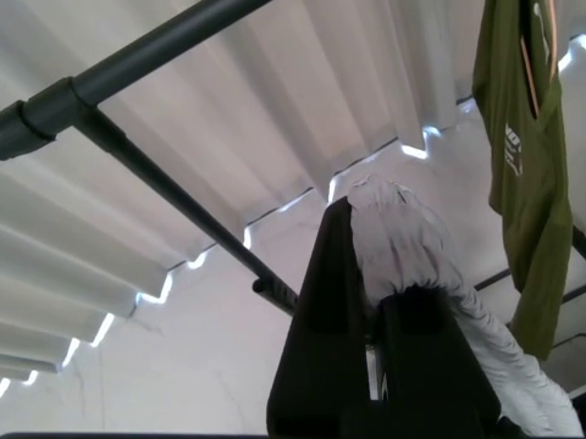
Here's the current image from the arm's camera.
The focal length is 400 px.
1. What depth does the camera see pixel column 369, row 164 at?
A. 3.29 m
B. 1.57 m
B
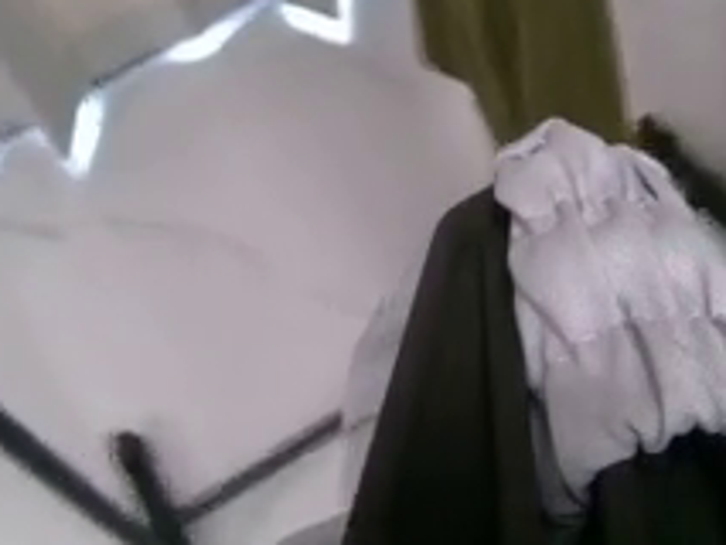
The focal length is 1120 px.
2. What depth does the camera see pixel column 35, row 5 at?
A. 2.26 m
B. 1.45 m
B
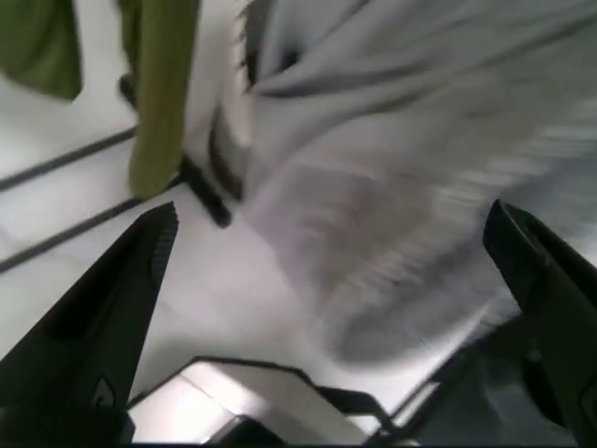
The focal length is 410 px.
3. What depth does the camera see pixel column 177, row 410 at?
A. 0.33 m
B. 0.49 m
B
